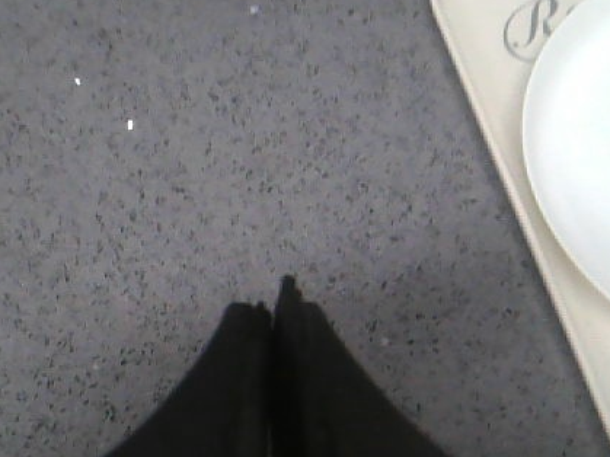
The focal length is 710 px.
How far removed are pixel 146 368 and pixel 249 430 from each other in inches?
9.00

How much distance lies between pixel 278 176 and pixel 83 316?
0.349 feet

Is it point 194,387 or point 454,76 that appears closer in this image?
point 194,387

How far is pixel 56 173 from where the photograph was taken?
1.110ft

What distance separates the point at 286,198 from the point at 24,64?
16.1cm

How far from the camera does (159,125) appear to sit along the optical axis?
345mm

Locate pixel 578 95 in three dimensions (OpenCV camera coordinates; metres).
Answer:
(0.124, -0.061, 0.329)

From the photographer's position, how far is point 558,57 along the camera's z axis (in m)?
0.329

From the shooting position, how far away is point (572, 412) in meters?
0.280

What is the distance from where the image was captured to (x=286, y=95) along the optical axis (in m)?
0.346

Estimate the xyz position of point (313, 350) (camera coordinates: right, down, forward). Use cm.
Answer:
(0.1, 1.7, 10.2)

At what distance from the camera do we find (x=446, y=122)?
13.09 inches

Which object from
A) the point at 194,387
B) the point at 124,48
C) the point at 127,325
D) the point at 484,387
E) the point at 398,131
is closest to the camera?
the point at 194,387

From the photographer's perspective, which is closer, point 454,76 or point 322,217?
point 322,217

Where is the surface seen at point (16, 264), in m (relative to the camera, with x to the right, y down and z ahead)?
(-0.131, 0.016, 0.322)

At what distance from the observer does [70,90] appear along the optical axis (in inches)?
14.04

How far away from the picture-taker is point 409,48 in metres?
0.350

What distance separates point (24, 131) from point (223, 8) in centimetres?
12.0

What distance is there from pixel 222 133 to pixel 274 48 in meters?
0.054

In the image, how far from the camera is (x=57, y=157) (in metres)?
0.342

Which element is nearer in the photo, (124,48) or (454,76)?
(454,76)

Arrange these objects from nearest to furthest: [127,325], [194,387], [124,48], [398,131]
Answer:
1. [194,387]
2. [127,325]
3. [398,131]
4. [124,48]

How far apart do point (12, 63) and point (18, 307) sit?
0.443ft
